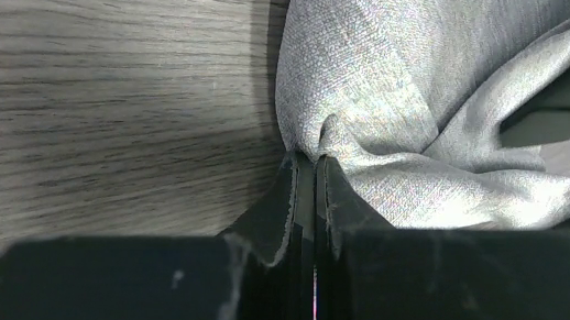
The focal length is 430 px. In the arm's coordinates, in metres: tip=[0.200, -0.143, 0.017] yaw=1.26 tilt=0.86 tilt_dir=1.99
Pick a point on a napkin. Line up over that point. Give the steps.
Napkin: pixel (442, 31)
Going straight down, the gripper lands at: (301, 156)
Error right in the picture ≈ 0.076 m
Error up in the picture ≈ 0.037 m
Picture right, in the arm's axes = (cos(yaw), sin(yaw)) = (cos(1.26), sin(1.26)) = (0.306, 0.952)
Picture up, in the arm's axes = (-sin(yaw), cos(yaw)) = (-0.952, 0.306)
Move = error right * picture right + error up * picture up = 0.076 * (0.306, 0.952) + 0.037 * (-0.952, 0.306) = (-0.012, 0.084) m
New position = tip + move = (0.200, -0.143) + (-0.012, 0.084) = (0.188, -0.059) m
Distance to move = sqrt((-0.012)^2 + 0.084^2) = 0.085 m
Lined up before moving (within 0.02 m)? 0.085 >= 0.02, so no
